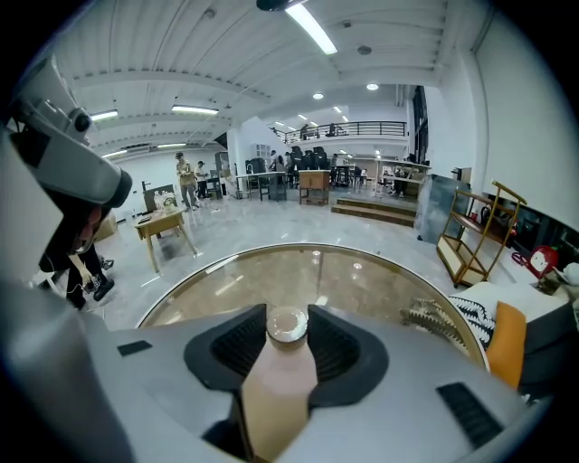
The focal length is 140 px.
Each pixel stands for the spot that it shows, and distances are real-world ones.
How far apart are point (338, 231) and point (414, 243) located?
0.916 m

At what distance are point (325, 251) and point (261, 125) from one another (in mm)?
5577

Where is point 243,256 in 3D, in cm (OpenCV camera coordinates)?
(-13.0, 5.5, 36.7)

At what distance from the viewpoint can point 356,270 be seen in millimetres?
336

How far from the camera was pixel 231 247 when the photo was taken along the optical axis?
1.330 m

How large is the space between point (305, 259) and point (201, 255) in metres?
1.228

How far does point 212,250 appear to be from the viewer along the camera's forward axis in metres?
1.285

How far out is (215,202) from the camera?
163.96 inches

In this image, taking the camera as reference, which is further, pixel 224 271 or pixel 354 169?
pixel 354 169

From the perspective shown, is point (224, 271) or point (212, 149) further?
point (212, 149)

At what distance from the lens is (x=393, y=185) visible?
2.878 metres

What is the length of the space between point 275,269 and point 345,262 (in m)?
0.193

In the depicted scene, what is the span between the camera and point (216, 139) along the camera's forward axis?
4488 mm

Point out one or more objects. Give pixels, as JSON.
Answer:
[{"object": "round clear cap", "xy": [288, 326]}]

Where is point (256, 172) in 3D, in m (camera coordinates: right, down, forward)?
(-1.097, -2.064, 4.074)

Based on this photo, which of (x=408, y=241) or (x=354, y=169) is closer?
(x=408, y=241)

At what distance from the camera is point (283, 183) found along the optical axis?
11.815 ft

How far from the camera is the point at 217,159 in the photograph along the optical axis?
4650 millimetres
